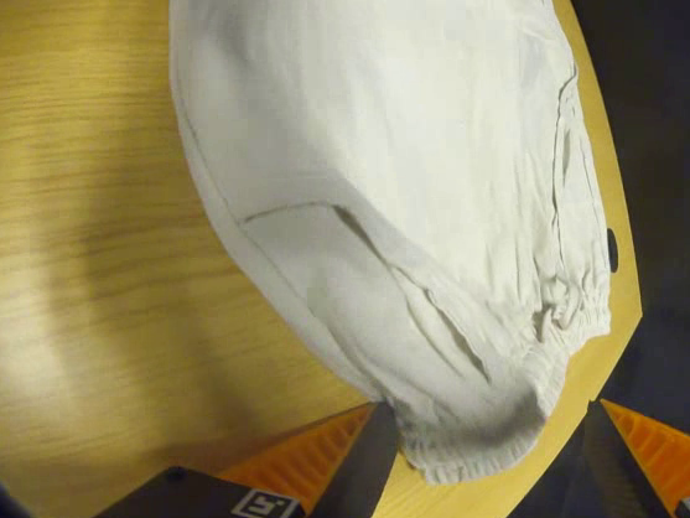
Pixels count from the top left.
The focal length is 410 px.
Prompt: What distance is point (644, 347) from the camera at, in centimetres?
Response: About 48.0 cm

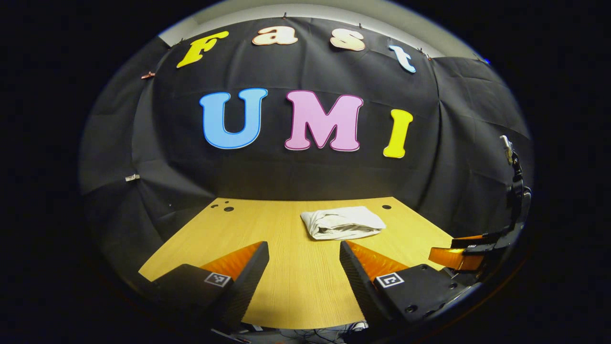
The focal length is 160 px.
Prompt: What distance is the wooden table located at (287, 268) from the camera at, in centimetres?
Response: About 35.1 cm

